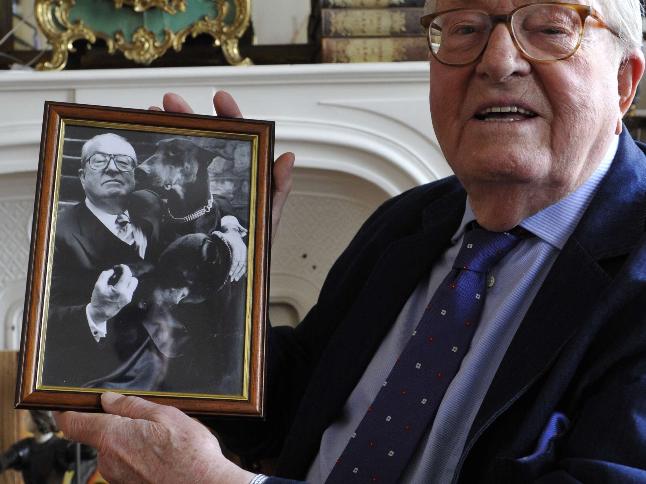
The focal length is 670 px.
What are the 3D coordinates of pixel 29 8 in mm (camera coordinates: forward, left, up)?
(2237, 979, 777)

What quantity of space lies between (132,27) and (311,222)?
854 mm

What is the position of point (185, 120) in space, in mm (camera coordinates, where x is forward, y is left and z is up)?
(939, 194, 172)

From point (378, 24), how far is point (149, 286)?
51.9 inches

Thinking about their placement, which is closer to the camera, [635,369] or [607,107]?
[635,369]

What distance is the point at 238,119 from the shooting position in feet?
3.12

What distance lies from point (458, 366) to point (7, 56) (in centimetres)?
191

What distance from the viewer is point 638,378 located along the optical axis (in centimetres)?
71

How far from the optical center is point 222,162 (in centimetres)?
95

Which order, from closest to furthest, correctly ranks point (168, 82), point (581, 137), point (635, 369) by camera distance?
point (635, 369) → point (581, 137) → point (168, 82)

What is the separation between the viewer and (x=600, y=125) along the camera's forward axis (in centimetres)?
88

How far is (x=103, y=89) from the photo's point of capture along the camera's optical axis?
196 cm

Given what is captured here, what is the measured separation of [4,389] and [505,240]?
6.06ft

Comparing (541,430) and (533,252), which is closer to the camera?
(541,430)

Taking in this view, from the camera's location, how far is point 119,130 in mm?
919

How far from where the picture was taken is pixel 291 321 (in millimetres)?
2472

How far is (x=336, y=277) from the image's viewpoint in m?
1.25

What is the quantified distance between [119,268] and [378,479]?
44 cm

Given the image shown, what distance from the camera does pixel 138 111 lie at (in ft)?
3.00

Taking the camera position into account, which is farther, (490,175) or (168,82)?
(168,82)

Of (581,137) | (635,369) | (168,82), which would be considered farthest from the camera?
(168,82)

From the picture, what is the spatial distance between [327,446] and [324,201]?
1377 mm

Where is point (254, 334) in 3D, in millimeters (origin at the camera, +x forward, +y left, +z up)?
(886, 90, -123)
